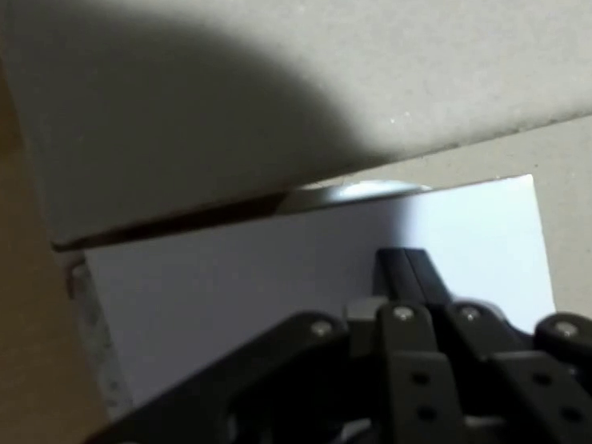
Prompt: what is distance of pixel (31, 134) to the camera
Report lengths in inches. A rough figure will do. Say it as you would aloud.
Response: seven inches

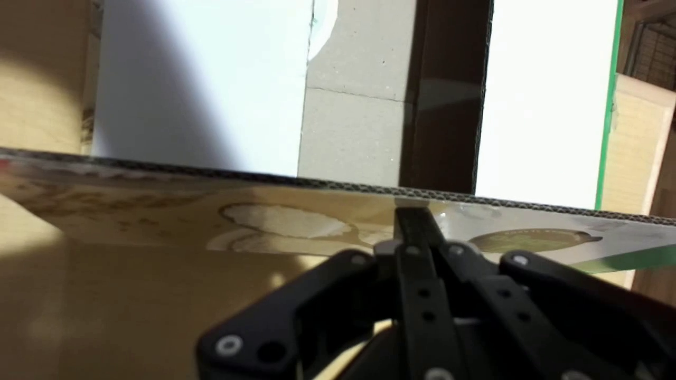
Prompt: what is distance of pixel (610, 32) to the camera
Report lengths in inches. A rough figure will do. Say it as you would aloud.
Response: thirteen inches

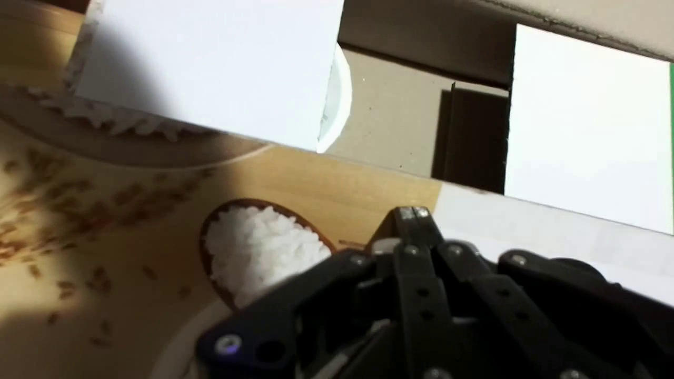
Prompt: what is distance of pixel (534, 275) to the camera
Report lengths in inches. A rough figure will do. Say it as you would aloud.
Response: four inches

